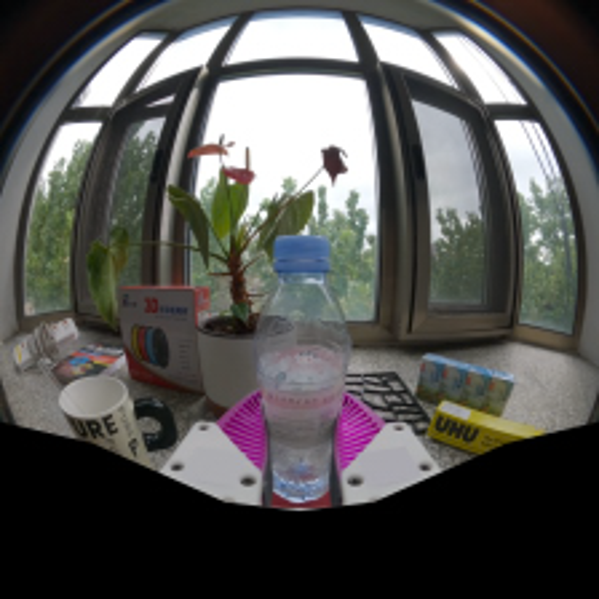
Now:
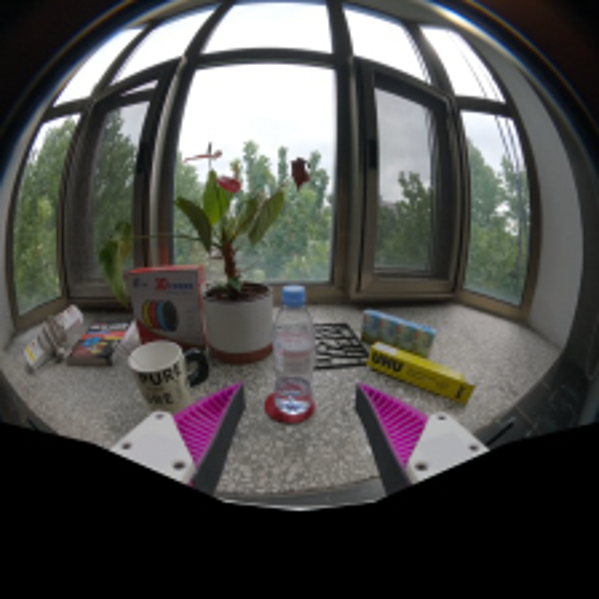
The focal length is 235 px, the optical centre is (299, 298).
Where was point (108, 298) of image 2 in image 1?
[113, 319]
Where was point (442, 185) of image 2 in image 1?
[492, 205]
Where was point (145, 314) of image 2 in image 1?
[134, 341]
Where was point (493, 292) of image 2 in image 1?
[547, 324]
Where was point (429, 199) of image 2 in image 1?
[479, 221]
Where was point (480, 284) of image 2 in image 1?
[534, 317]
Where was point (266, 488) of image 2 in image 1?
out of view
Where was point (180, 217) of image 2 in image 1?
hidden
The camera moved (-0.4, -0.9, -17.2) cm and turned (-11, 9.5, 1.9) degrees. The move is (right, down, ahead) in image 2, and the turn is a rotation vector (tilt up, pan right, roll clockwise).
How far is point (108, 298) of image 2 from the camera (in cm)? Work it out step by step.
Same point in image 1: (113, 319)
Lens distortion: too large to triangulate
Depth by eye ≈ 70.8 cm
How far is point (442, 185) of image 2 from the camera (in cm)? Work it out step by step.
Same point in image 1: (492, 205)
Lens distortion: too large to triangulate
Depth by eye ≈ 82.5 cm
